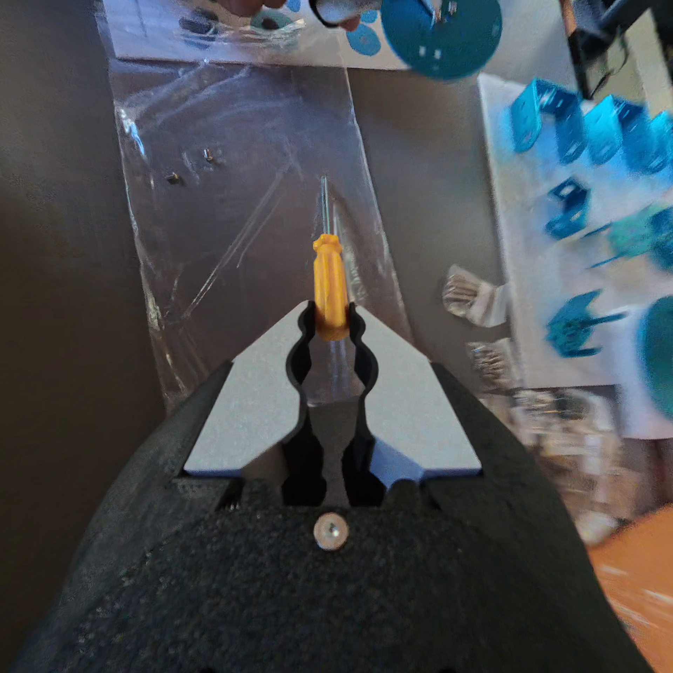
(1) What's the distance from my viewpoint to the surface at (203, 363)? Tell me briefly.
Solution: 7.0 inches.
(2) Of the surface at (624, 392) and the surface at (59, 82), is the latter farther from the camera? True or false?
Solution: False
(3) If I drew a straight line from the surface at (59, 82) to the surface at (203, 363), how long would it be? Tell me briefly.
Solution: Best guess: 8.2 inches.
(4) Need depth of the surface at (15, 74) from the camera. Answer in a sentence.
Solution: It's about 7.1 inches away.
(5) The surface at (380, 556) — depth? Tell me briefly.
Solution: Somewhere near 1.8 inches.
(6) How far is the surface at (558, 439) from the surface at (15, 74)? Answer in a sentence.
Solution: That's roughly 17.9 inches.
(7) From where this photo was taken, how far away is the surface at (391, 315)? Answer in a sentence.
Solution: The surface at (391, 315) sits about 8.5 inches away.
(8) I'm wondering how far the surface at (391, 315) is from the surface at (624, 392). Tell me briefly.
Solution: ~9.2 inches
